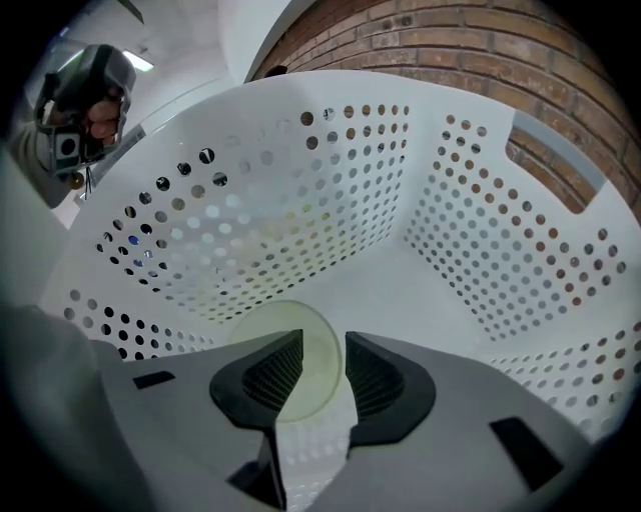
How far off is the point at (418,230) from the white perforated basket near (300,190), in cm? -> The straight-line distance between the white perforated basket near (300,190) and the point at (418,230) is 16.3 cm.
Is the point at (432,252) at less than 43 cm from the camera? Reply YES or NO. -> YES
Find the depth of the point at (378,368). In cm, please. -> Seen from the camera, the point at (378,368) lies at a depth of 6.9 cm.
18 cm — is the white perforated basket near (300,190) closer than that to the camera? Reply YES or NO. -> YES
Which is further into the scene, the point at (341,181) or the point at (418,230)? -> As for the point at (341,181) and the point at (418,230), the farther away is the point at (418,230).
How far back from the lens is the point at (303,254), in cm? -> The estimated depth of the point at (303,254) from the camera is 15.6 cm.
